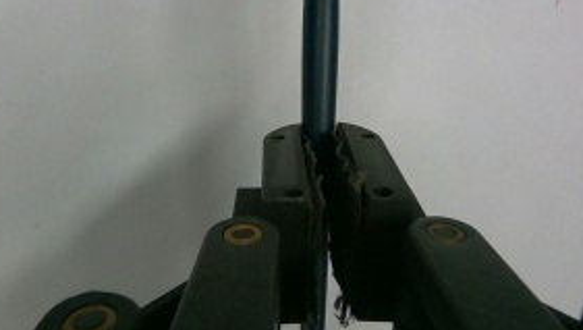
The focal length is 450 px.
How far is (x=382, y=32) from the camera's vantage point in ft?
0.472

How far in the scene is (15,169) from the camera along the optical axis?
0.409 ft

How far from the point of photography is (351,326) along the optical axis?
139mm

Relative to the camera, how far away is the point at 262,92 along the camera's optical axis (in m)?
0.137

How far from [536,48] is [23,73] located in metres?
0.163

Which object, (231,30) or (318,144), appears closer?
(318,144)

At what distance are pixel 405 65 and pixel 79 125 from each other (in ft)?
0.333

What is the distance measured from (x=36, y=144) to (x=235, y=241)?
0.087 meters

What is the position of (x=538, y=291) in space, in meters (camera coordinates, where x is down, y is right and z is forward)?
(0.042, 0.081, 0.152)

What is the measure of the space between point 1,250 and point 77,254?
21 mm

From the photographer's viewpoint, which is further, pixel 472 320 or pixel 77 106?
pixel 77 106

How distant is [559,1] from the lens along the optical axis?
0.155 m

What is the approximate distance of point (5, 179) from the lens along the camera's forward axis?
12.4 centimetres

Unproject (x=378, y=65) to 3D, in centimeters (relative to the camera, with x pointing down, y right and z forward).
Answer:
(-3.2, 2.8, 14.3)

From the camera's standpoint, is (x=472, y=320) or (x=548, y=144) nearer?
(x=472, y=320)

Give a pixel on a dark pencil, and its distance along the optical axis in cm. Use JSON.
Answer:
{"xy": [318, 36], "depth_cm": 8.5}

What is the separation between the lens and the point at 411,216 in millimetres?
77

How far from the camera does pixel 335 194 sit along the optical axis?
0.091 meters
